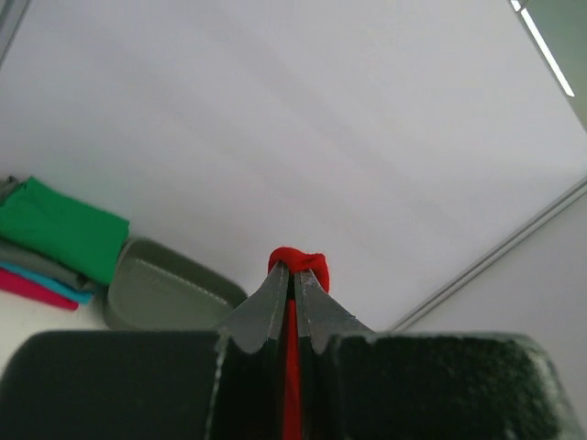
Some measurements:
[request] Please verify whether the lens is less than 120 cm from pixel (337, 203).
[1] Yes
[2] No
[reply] [1]
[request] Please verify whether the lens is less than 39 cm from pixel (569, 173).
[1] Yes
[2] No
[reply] [2]
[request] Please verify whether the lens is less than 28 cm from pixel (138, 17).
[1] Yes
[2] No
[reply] [2]
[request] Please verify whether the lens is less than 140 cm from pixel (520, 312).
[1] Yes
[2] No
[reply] [1]
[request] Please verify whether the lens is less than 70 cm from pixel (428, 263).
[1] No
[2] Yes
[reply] [1]
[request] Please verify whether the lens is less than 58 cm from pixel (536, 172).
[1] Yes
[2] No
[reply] [2]
